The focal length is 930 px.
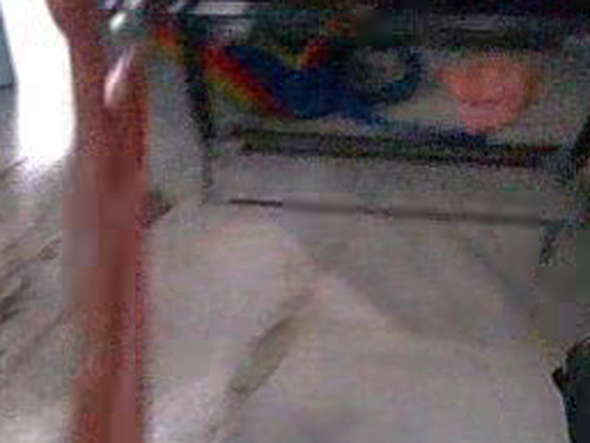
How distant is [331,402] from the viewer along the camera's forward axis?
1070mm

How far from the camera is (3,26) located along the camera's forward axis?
1523 millimetres

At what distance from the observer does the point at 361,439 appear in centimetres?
103.0

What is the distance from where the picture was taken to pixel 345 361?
1.121 m

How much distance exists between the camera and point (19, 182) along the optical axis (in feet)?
4.509

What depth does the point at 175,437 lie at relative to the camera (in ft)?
3.365

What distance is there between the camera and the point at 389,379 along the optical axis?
110.0 centimetres
